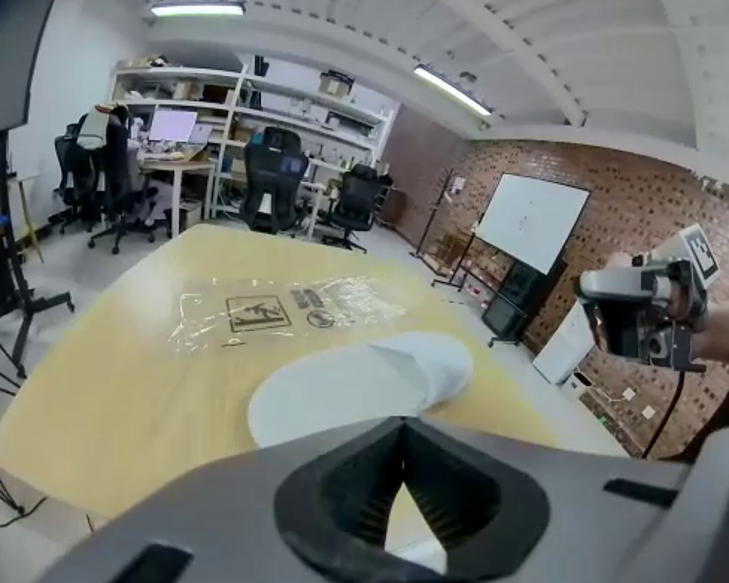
If you measured straight from the spot at (x=352, y=383) to the point at (x=606, y=372) with a ruler, what would you get, in metres?
Answer: roughly 2.46 m
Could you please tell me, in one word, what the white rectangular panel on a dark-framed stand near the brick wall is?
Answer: Whiteboard
how far away is the point at (x=349, y=389) from the point at (x=529, y=310)
Measure in metres.
Answer: roughly 2.34 m
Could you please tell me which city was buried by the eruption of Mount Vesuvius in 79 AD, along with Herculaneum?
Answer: The Roman city of Pompeii was buried along with Herculaneum.
Using depth, how far is the point at (x=518, y=300) from the point at (x=380, y=230), in metres?
Answer: roughly 3.67 m
What's the camera depth reading for the point at (x=518, y=300), in metres?
Answer: roughly 1.97 m
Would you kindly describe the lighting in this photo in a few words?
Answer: Bright indoor lighting from ceiling lights
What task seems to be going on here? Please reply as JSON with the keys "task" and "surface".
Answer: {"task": "handling or folding a thin white sheet-like item with grippers", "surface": "table"}
